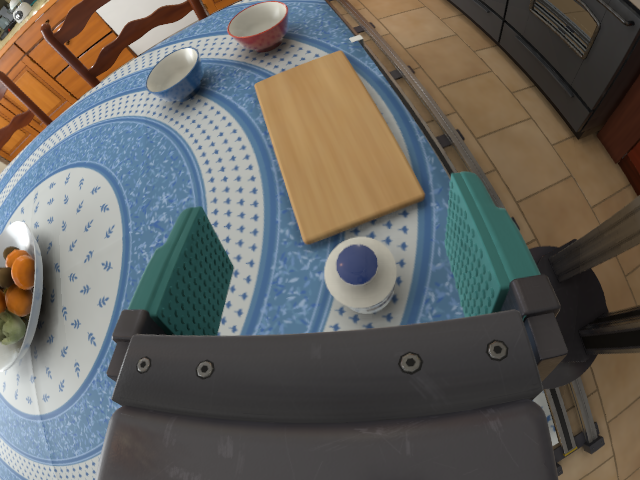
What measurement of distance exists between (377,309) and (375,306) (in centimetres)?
3.7

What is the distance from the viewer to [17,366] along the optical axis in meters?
0.53

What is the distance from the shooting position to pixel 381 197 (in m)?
0.44

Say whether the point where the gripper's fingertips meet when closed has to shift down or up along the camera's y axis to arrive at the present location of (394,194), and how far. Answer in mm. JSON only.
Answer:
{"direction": "up", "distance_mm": 56}

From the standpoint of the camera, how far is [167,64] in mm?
603

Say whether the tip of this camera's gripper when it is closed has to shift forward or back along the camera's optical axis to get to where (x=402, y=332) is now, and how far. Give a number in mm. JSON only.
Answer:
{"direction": "back", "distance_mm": 67}

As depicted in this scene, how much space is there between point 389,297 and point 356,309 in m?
0.04

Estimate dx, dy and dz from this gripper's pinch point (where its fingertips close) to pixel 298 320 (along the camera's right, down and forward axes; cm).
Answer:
(-3.2, 11.3, 30.3)

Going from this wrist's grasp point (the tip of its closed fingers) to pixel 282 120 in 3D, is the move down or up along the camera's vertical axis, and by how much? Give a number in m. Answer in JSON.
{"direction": "up", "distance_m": 0.192}

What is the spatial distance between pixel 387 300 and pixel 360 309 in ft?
0.12

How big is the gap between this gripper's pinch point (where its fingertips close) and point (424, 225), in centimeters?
33.5

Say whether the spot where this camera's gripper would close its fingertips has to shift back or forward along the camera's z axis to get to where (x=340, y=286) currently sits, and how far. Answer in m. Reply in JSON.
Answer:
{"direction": "forward", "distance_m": 0.207}

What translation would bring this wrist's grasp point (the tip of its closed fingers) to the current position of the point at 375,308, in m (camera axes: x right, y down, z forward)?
(0.060, 0.084, 0.240)

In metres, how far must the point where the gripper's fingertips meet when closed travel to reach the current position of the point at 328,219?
0.32

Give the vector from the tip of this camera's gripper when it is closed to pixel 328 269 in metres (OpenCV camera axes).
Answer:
(0.005, 0.037, 0.217)

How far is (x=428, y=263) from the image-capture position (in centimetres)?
42.0

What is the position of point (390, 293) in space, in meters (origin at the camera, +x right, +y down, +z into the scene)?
(0.079, 0.060, 0.362)

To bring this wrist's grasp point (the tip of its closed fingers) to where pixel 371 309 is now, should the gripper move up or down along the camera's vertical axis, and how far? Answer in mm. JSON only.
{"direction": "down", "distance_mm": 85}

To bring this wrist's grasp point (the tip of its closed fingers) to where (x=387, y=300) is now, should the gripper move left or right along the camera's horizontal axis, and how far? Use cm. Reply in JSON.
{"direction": "right", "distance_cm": 7.5}

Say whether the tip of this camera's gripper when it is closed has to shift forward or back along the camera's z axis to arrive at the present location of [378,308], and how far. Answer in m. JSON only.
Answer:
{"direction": "forward", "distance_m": 0.257}
